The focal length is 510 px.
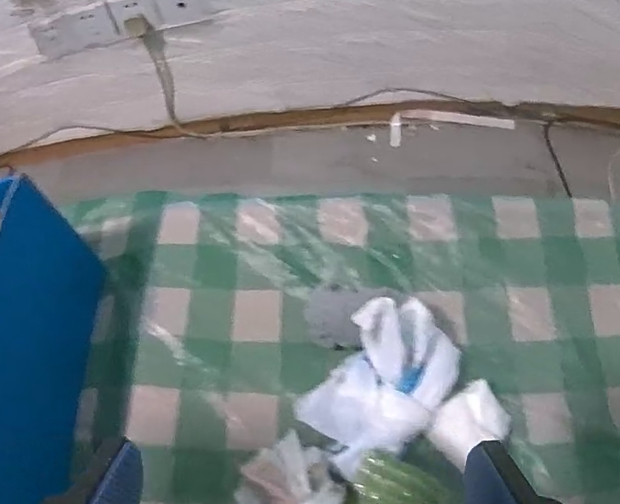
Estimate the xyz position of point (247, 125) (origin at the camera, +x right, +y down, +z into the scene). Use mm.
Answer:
(-119, -247, 963)

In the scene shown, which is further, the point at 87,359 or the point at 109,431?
the point at 87,359

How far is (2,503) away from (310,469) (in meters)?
0.166

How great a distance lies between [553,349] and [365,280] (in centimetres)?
13.0

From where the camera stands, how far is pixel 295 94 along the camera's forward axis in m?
0.906

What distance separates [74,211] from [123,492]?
35.0cm

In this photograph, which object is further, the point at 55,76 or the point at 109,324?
the point at 55,76

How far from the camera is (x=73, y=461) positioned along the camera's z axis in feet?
0.910

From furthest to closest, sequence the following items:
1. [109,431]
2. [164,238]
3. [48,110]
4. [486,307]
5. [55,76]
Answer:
[48,110]
[55,76]
[164,238]
[486,307]
[109,431]

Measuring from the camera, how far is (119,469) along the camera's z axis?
95 millimetres

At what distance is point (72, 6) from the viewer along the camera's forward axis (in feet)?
2.431

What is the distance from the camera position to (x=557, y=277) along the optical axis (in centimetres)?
30.9

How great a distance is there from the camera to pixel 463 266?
1.053 feet

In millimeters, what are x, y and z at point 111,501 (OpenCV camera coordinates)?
(-40, 49, 88)

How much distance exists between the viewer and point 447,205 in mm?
333

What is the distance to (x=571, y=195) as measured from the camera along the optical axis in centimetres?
79.0

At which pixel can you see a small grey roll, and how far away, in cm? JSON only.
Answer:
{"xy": [335, 319], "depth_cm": 28.4}

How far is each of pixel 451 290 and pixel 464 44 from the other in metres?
0.617
